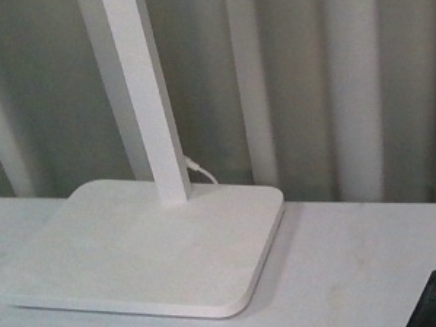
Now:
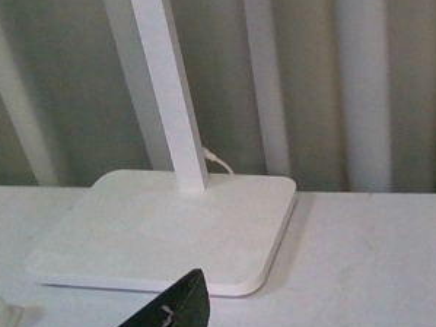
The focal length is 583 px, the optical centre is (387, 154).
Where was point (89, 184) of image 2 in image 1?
[66, 195]
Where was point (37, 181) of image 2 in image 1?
[12, 190]
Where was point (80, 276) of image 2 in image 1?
[53, 297]
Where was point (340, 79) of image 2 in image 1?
[329, 84]
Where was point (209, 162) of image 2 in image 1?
[191, 172]
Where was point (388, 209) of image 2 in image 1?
[380, 220]
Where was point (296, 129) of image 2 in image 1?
[284, 135]
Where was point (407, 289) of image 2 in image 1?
[400, 308]
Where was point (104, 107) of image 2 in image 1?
[81, 113]
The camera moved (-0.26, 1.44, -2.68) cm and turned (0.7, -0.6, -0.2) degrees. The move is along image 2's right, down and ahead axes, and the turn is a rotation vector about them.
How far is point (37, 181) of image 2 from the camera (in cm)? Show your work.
Same point in image 1: (12, 190)
Lens distortion: small
Corrected for the turn = (12, 190) rotated by (-0.7, 0.6, 0.2) degrees = (20, 196)
Disparity in x = 20 - 37 = -17 px
Pixels from centre = 20 - 387 = -367 px
Depth = (focal length * move right - pixels from centre * move ahead) / disparity = (583 * (-0.26) - (-367) * (-2.68)) / (-17) = (-151.58 - 983.56) / (-17) = -1135.14 / (-17) = 66.8 cm
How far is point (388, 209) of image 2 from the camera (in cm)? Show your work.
Same point in image 1: (380, 220)
Lens distortion: small
Corrected for the turn = (380, 220) rotated by (-0.7, 0.6, 0.2) degrees = (386, 227)
Disparity in y = 227 - 209 = 18 px
Pixels from centre = 227 - 154 = 73 px
Depth = (focal length * move down - pixels from centre * move ahead) / disparity = (583 * 1.44 - 73 * (-2.68)) / 18 = (839.52 - (-195.64)) / 18 = 1035.16 / 18 = 57.5 cm
